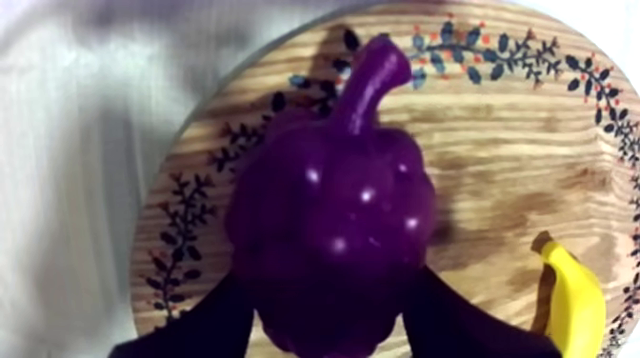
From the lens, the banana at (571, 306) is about 5.9 in away.
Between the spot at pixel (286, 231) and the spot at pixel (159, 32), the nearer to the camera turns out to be the spot at pixel (286, 231).
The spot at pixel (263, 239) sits 4.3 in from the camera.
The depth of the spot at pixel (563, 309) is 6.1 in.
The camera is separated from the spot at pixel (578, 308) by 5.8 in.
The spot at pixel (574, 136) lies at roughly 5.6 in from the camera.
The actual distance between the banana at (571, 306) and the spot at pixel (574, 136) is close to 3.4 in.
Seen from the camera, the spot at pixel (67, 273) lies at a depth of 6.5 in.
